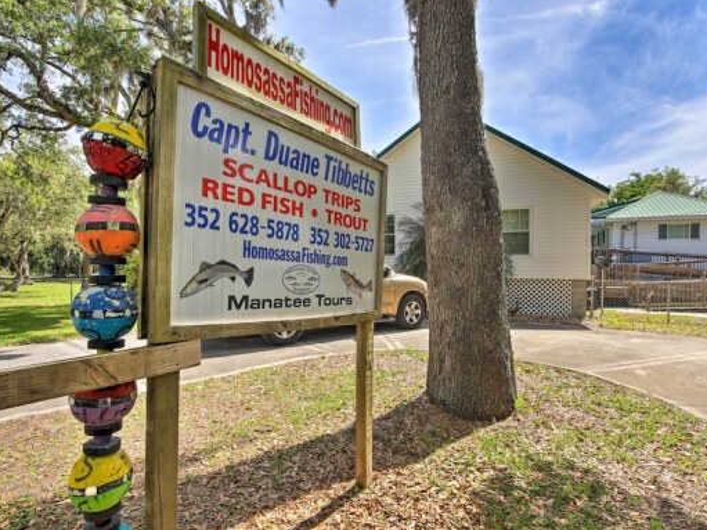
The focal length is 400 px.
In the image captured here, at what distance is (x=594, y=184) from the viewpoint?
11334 millimetres

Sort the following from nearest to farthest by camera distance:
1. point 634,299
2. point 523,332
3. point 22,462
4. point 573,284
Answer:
point 22,462, point 523,332, point 573,284, point 634,299

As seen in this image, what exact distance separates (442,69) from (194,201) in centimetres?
344

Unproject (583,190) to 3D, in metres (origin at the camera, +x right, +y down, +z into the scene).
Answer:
(6.78, -2.21, 11.60)

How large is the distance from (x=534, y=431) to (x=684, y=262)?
20850 millimetres

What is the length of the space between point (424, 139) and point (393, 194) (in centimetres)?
967

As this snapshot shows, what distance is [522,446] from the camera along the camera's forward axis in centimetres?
348

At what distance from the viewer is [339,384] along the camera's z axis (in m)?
5.16

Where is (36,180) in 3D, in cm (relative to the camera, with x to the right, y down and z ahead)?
(-1063, -284, 1366)

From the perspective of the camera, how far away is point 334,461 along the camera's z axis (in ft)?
10.7

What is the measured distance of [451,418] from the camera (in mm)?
3993

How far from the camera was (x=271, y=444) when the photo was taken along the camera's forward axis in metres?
3.54

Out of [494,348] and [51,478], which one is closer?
[51,478]

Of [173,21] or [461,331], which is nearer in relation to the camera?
[461,331]

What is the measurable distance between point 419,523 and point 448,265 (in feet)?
7.74

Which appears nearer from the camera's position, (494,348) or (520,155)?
(494,348)

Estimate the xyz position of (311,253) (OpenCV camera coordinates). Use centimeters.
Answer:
(-25, -7, 241)

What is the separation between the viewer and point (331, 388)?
16.5 ft

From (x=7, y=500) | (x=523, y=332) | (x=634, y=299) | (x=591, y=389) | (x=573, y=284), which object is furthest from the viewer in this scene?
(x=634, y=299)

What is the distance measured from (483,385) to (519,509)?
4.70ft

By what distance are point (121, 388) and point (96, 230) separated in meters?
0.62

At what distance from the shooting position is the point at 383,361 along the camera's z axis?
6.13 metres

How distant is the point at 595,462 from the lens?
10.6ft
